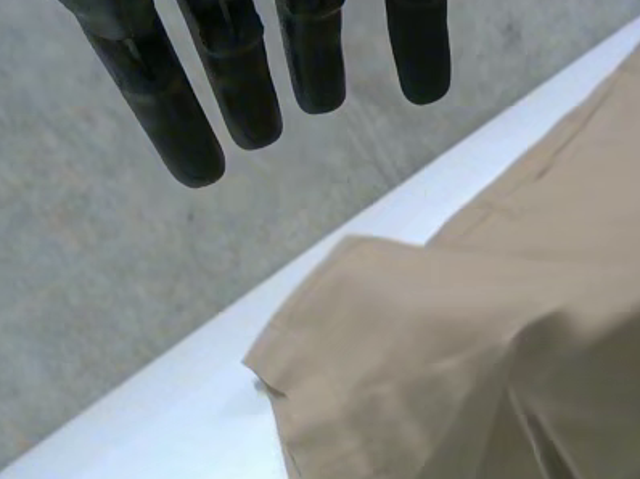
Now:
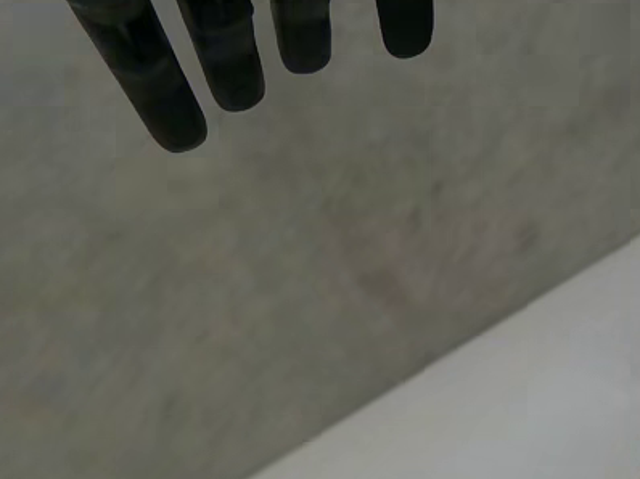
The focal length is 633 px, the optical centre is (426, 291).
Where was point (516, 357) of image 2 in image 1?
[506, 147]
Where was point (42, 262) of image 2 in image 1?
[52, 84]
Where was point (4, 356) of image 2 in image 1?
[34, 175]
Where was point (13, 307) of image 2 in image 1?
[34, 129]
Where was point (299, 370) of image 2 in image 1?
[306, 176]
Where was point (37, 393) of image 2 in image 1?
[71, 208]
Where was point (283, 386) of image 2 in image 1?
[293, 192]
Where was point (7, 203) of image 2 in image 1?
[6, 25]
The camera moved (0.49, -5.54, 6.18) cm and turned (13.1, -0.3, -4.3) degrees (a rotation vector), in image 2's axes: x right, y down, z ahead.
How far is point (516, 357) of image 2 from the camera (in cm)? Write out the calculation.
In image 1: (506, 147)
Lens distortion: small
Corrected for the turn = (506, 147) rotated by (-13.1, 0.3, 4.3) degrees = (512, 300)
Parallax in y = 300 - 357 = -57 px
Pixels from centre = 300 - 291 = 9 px
Depth = (focal length × move down - pixels from centre × move ahead) / parallax = (633 × (-5.54) - 9 × 6.18) / (-57) = (-3506.82 - 55.62) / (-57) = -3562.44 / (-57) = 62.5 cm
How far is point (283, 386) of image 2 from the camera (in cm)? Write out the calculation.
In image 1: (293, 192)
Lens distortion: small
Corrected for the turn = (293, 192) rotated by (-13.1, 0.3, 4.3) degrees = (300, 328)
Parallax in y = 328 - 386 = -58 px
Pixels from centre = 328 - 291 = 37 px
Depth = (focal length × move down - pixels from centre × move ahead) / parallax = (633 × (-5.54) - 37 × 6.18) / (-58) = (-3506.82 - 228.66) / (-58) = -3735.48 / (-58) = 64.4 cm
